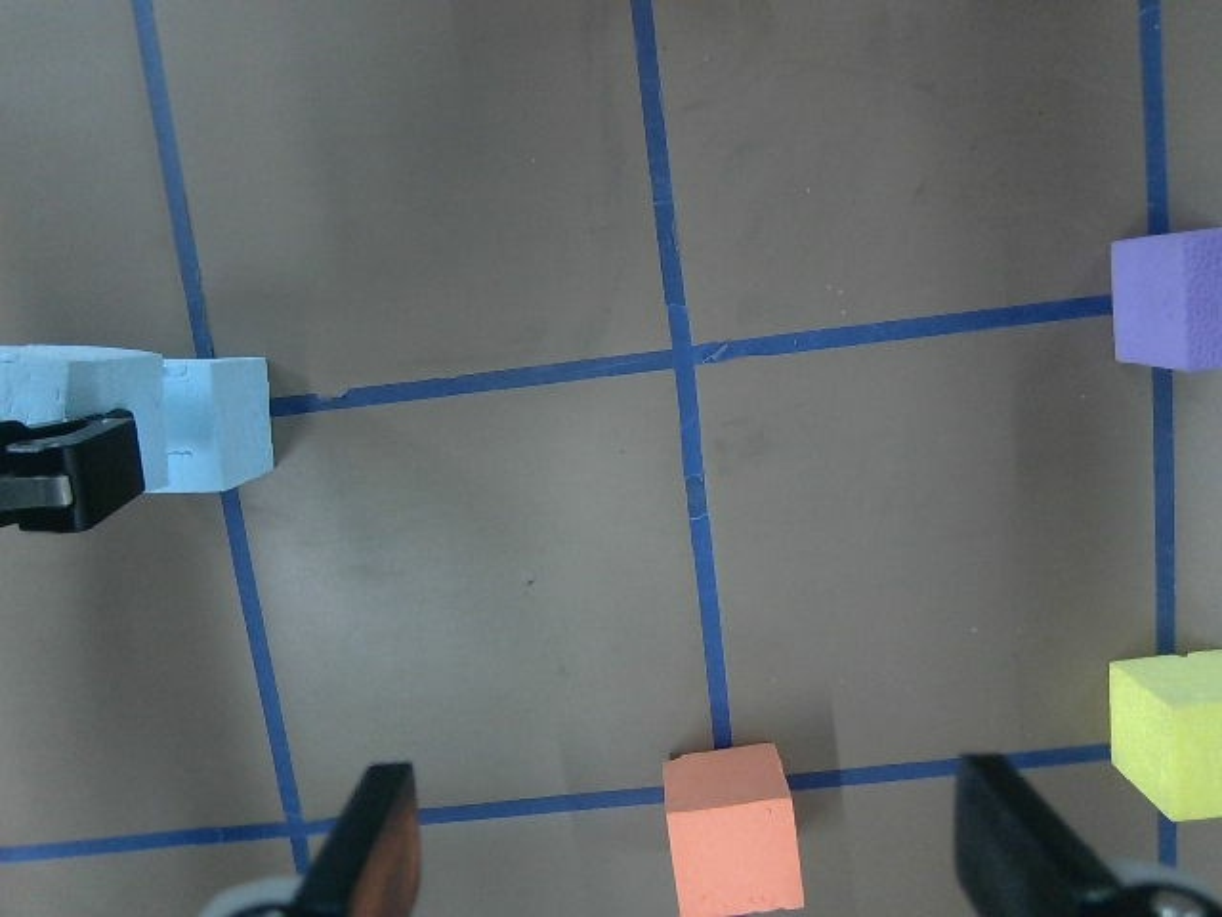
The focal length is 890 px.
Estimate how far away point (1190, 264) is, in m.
0.38
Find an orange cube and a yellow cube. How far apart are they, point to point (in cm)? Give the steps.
Orange cube: pixel (732, 826), depth ≈ 43.0 cm
Yellow cube: pixel (1165, 696), depth ≈ 42.6 cm
Gap across the image ≈ 21.8 cm
Depth gap = 43.0 - 42.6 = 0.4 cm
Distance = √(gap across the image² + depth gap²) = √(21.8² + 0.4²) = 21.8 cm
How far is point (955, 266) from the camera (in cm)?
43.9
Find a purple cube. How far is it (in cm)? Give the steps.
Location: (1165, 276)
Edges: (1166, 235), (1166, 367)
Apparent size = 367 - 235 = 132 px
True size ≈ 5.8 cm
Distance from the camera = focal length × true size / apparent size = 890 × 5.8 / 132 = 39.1 cm
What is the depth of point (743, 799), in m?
0.43
